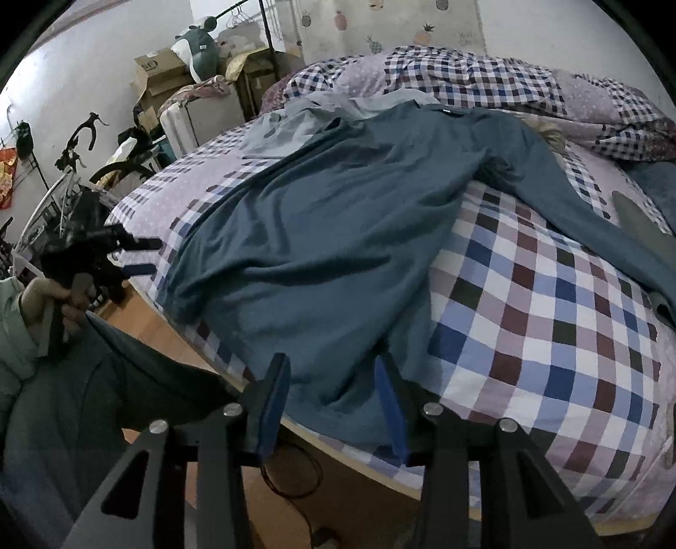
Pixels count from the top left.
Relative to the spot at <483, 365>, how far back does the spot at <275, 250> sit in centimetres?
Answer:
10.9
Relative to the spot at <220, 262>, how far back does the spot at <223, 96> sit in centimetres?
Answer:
81.2
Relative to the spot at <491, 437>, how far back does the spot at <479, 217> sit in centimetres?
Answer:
17.7
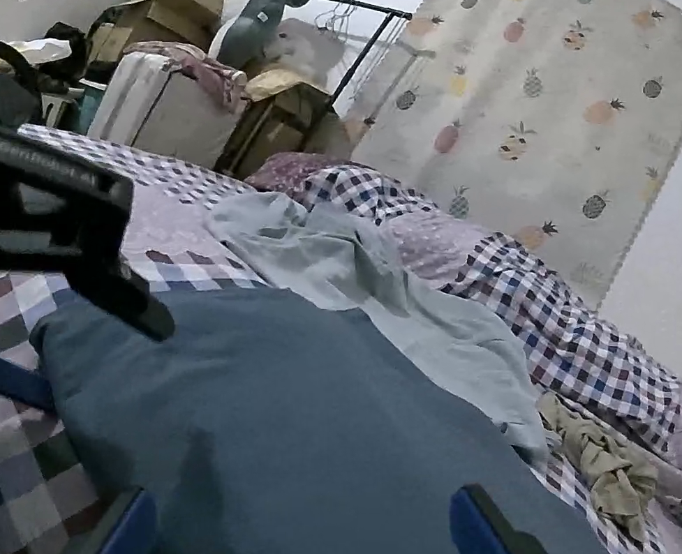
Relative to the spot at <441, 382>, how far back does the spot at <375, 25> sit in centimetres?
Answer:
117.6
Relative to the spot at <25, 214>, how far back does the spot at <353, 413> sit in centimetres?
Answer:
16.4
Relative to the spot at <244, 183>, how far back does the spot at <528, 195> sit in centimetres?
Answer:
32.9
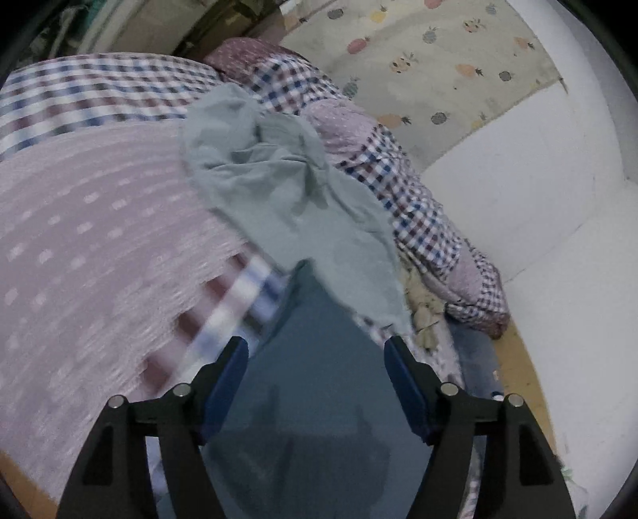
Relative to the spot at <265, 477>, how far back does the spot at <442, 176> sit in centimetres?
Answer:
103.6
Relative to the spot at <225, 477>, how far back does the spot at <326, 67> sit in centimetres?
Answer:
81.0
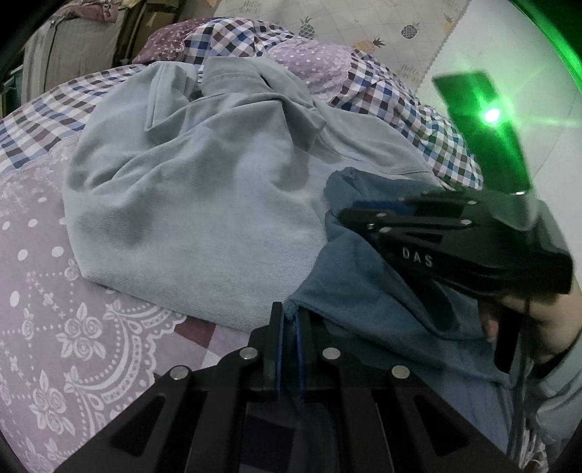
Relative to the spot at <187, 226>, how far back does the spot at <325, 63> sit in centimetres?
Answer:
29.0
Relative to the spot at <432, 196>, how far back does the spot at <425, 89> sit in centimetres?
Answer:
58.2
